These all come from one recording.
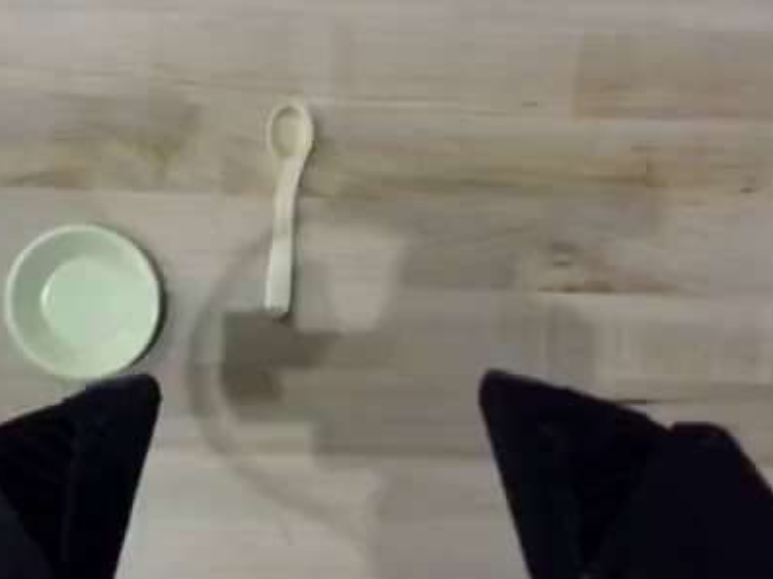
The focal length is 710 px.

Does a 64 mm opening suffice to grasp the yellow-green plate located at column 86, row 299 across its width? No.
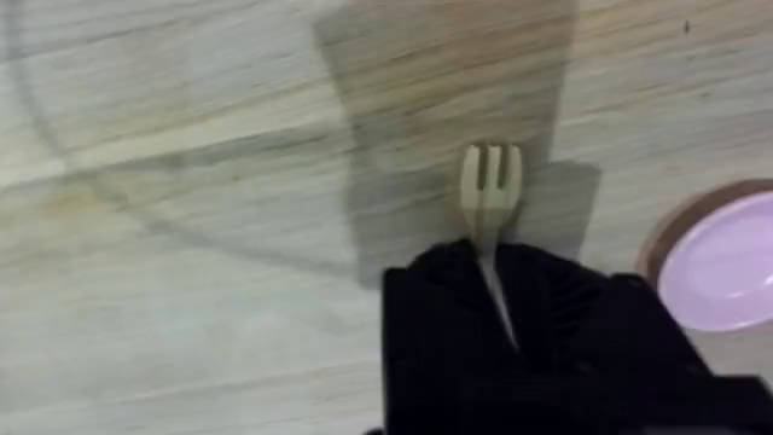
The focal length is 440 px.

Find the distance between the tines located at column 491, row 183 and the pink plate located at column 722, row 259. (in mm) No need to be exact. 122 mm.
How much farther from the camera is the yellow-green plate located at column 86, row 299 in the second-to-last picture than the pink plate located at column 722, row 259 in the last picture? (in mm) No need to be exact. 165 mm.
